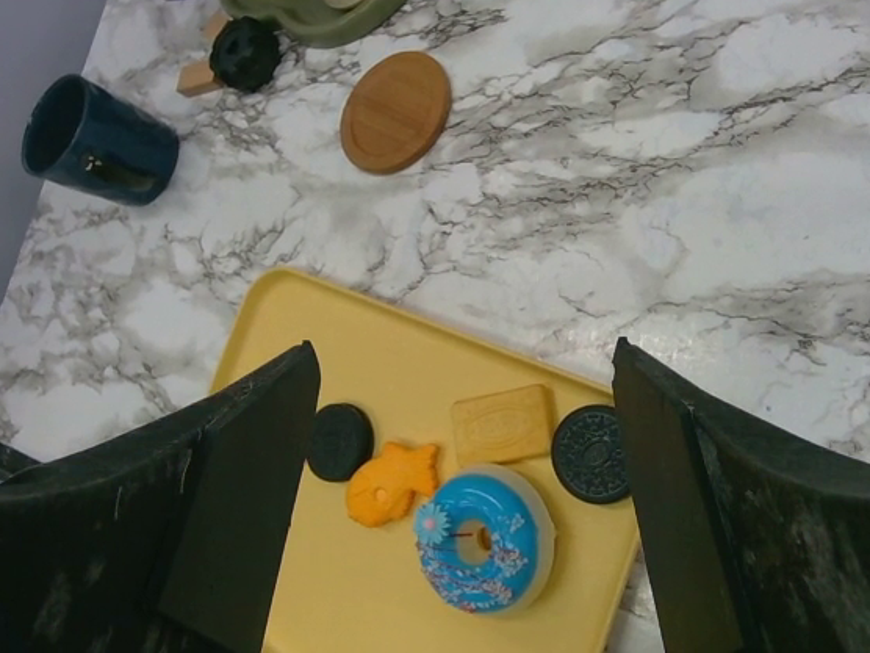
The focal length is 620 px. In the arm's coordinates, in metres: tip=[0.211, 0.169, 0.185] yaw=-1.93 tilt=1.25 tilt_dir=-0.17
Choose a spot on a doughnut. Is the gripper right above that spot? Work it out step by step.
Doughnut: at (487, 528)
Going straight down, the gripper lands at: (650, 423)
Error right in the image: about -0.081 m
Error up in the image: about -0.047 m
Image right, in the arm's axes = (cos(yaw), sin(yaw)) = (cos(-1.93), sin(-1.93)) = (-0.352, -0.936)
Image up, in the arm's axes = (-sin(yaw), cos(yaw)) = (0.936, -0.352)
Move = error right * image right + error up * image up = -0.081 * (-0.352, -0.936) + (-0.047) * (0.936, -0.352) = (-0.015, 0.092) m
New position = tip + move = (0.211, 0.169) + (-0.015, 0.092) = (0.196, 0.261) m
Length of the move = sqrt((-0.015)^2 + 0.092^2) = 0.093 m
Lined up (within 0.02 m)? 0.093 >= 0.02, so no
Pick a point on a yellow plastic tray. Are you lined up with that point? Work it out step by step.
Yellow plastic tray: at (354, 594)
Going straight down, the gripper lands at: (650, 423)
Error right in the image: about -0.175 m
Error up in the image: about -0.085 m
Image right, in the arm's axes = (cos(yaw), sin(yaw)) = (cos(-1.93), sin(-1.93)) = (-0.352, -0.936)
Image up, in the arm's axes = (-sin(yaw), cos(yaw)) = (0.936, -0.352)
Move = error right * image right + error up * image up = -0.175 * (-0.352, -0.936) + (-0.085) * (0.936, -0.352) = (-0.018, 0.194) m
New position = tip + move = (0.211, 0.169) + (-0.018, 0.194) = (0.193, 0.363) m
Length of the move = sqrt((-0.018)^2 + 0.194^2) = 0.195 m
Lined up (within 0.02 m)? 0.195 >= 0.02, so no
